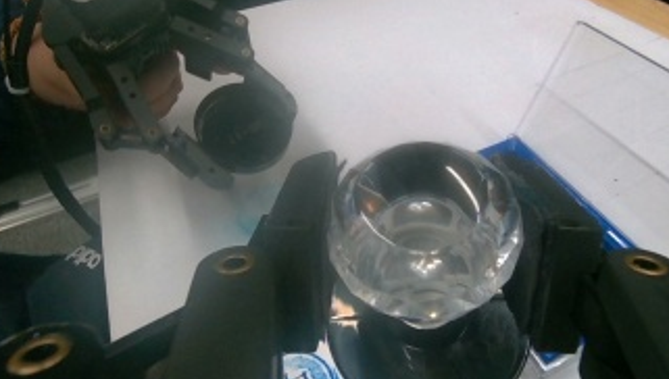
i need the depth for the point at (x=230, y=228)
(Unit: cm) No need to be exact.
29 cm

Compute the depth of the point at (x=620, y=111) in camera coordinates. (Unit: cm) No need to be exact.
25 cm

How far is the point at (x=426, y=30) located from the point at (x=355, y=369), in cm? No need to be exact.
41 cm

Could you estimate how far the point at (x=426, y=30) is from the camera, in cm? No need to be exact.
44 cm

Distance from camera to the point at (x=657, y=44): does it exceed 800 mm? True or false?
False

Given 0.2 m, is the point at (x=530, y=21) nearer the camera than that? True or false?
False

